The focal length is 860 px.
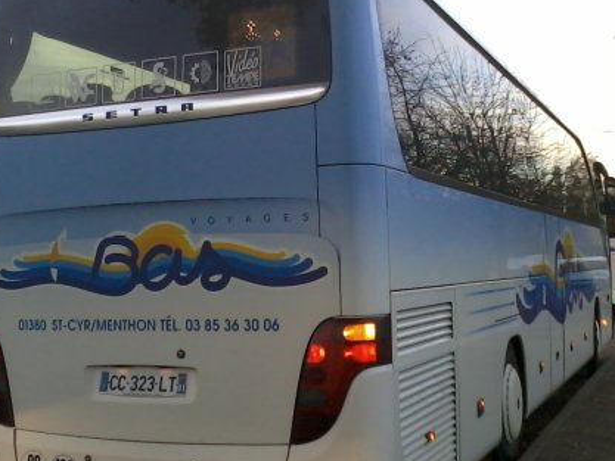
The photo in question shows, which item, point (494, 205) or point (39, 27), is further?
point (494, 205)

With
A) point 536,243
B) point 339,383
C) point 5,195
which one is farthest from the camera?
point 536,243

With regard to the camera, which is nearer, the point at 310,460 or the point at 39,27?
the point at 310,460

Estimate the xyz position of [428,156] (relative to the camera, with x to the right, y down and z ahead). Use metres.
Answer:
(0.70, -0.43, 4.95)

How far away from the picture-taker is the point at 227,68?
4383 millimetres

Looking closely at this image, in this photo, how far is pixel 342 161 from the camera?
406cm

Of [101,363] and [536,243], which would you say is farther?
[536,243]

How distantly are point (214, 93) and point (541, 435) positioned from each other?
4.81 m

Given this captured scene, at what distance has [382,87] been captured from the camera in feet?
14.2

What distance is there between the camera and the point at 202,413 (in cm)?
427

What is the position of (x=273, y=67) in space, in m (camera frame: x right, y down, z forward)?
(-0.17, -0.82, 4.29)

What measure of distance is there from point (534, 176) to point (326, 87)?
4.62m

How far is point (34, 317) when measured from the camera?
4719 millimetres

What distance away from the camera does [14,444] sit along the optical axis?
470 centimetres

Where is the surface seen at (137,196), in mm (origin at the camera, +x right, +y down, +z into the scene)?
(-887, -178, 4474)

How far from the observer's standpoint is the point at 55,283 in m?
4.66

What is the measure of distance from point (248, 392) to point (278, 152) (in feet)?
3.87

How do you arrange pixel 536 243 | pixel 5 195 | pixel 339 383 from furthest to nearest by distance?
pixel 536 243 → pixel 5 195 → pixel 339 383

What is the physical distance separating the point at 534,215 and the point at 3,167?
4870mm

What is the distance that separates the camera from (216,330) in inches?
168

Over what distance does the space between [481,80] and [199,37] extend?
9.81 feet

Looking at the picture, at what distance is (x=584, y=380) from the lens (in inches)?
463

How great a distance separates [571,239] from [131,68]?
22.5 feet
